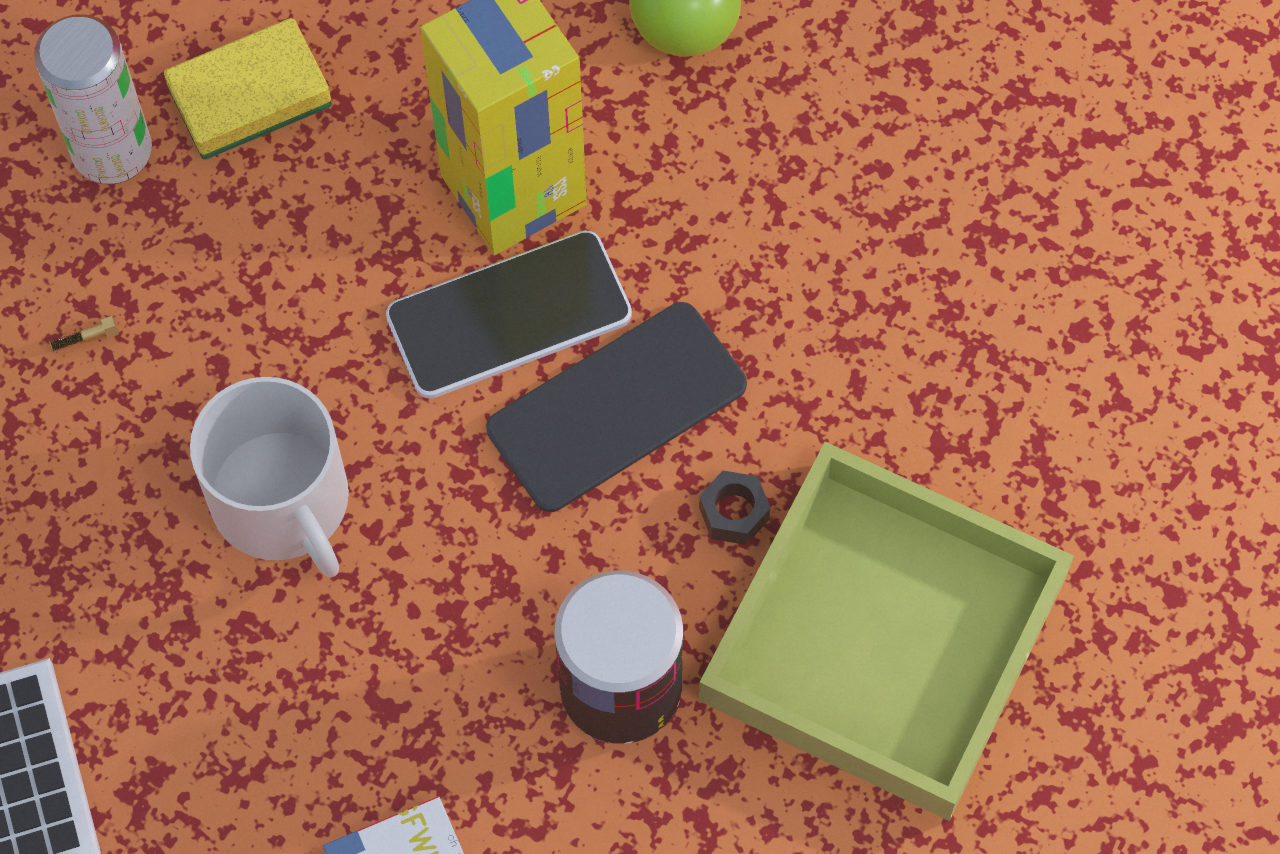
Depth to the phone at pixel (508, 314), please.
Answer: 194cm
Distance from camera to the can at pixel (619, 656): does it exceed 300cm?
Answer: no
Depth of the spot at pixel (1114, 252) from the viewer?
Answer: 196cm
